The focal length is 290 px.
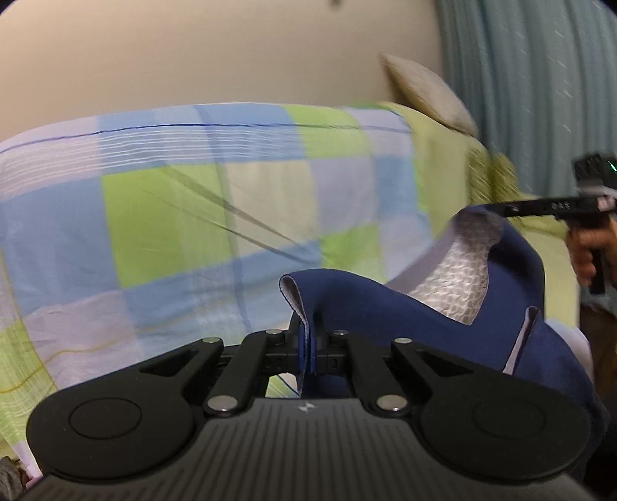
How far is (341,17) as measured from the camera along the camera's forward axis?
782mm

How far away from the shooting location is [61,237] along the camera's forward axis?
0.824 ft

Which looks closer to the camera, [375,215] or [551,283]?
[375,215]

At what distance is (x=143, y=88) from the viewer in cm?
50.7

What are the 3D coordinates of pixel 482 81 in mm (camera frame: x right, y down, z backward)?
(903, -882, -1090)

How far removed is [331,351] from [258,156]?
0.363m

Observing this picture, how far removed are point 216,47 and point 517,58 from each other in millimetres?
1444

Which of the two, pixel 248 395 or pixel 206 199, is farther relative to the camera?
pixel 206 199

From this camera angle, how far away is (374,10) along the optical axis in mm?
861

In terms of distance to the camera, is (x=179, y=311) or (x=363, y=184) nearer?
(x=179, y=311)

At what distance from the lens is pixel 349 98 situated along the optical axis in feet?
2.885

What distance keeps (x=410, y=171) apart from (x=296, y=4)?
676 mm

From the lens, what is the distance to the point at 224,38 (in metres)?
0.586

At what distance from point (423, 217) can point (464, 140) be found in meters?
0.452

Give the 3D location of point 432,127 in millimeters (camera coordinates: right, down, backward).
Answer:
(330, -330, -662)

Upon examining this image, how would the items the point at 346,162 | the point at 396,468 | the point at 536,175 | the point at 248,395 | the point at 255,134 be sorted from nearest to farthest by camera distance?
the point at 396,468, the point at 248,395, the point at 255,134, the point at 346,162, the point at 536,175

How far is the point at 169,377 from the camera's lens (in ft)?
0.220

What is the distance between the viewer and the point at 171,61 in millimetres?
524

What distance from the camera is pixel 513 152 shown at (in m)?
1.136

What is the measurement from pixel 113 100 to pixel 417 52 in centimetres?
128.1

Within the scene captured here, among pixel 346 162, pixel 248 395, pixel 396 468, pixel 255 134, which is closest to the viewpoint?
pixel 396 468

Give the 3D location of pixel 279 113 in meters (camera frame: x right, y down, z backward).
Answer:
(-0.049, -0.240, -0.455)

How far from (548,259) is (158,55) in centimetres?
140.4
